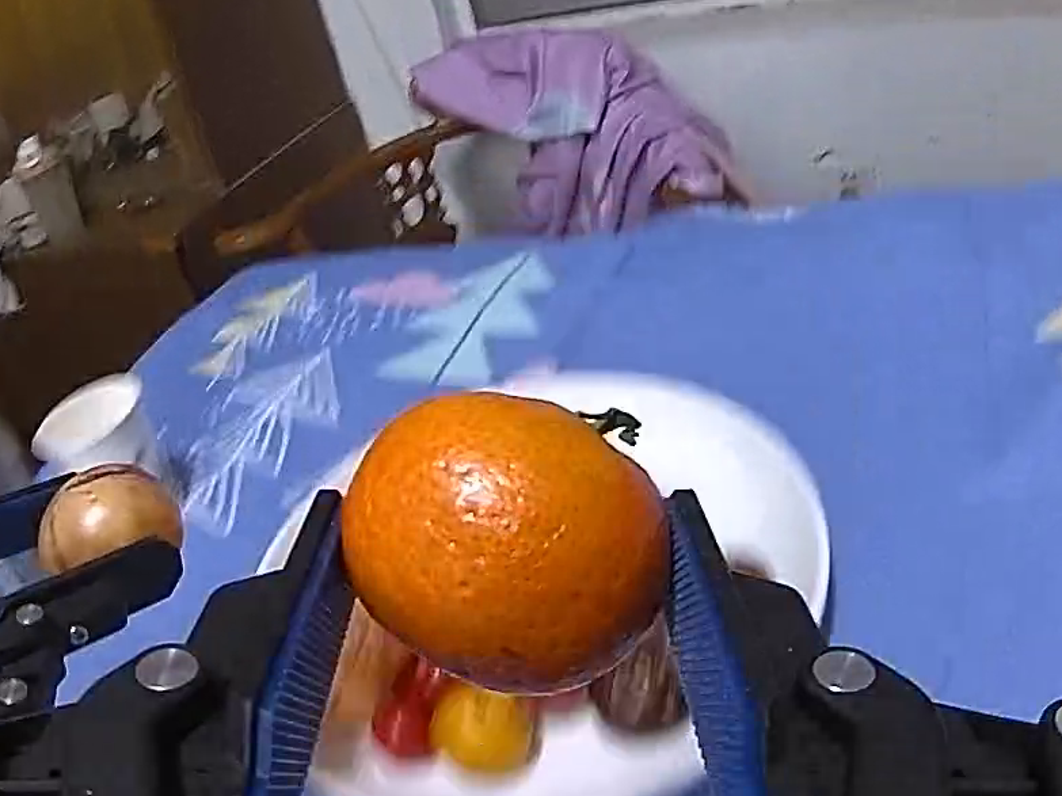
The span of the orange @ (x=501, y=536) from edge to edge is 4.3 cm.
Of the orange @ (x=501, y=536) and the white oval plate, the one with the larger depth is the white oval plate.
Measured in 3D, the distance from the orange @ (x=501, y=536) to the white oval plate @ (x=590, y=780) is 22.8 cm.
